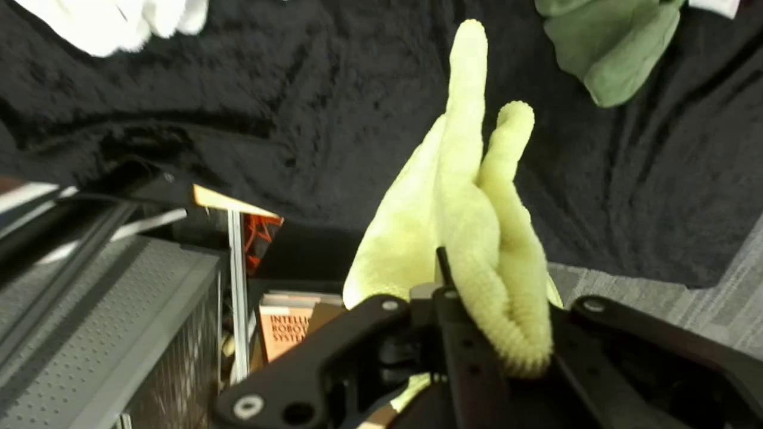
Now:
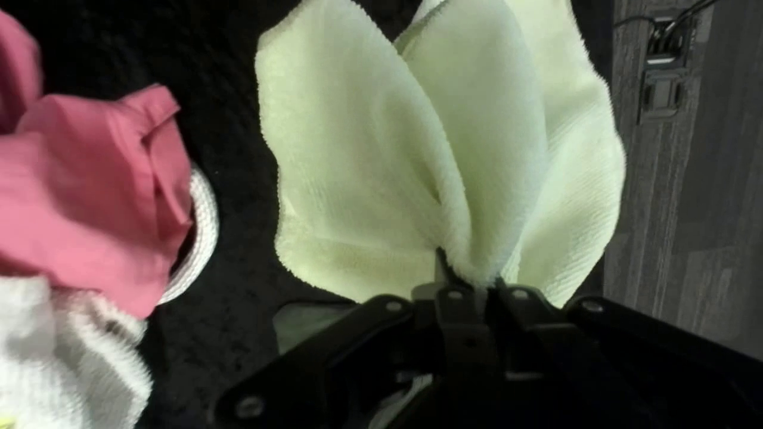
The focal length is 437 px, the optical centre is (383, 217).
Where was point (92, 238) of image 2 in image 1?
out of view
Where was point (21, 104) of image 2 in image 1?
out of view
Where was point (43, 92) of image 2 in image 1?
out of view
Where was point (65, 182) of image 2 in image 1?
out of view
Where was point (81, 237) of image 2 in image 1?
out of view
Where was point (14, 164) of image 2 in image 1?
out of view
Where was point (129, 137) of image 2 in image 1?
out of view
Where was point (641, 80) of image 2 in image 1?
out of view
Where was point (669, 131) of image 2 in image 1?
out of view
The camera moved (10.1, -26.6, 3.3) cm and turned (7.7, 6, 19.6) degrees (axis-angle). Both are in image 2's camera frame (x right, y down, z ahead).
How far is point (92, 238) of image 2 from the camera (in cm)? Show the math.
Same point in image 1: out of view, so can't triangulate
Depth by eye: about 22.4 cm
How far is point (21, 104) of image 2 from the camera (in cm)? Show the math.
Same point in image 1: out of view, so can't triangulate
Depth by eye: about 23.7 cm
